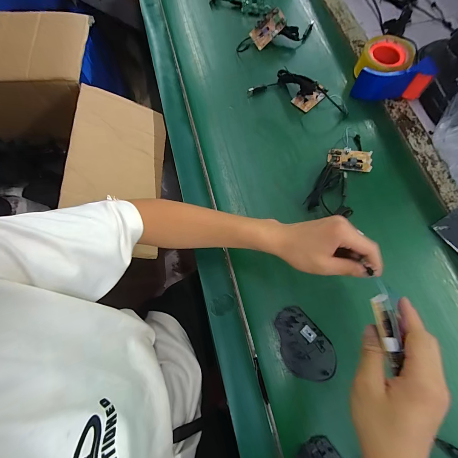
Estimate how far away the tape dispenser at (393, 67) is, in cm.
51.5
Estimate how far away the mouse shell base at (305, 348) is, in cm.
37.2
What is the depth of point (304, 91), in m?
0.511
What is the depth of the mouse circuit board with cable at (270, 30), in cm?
58.8
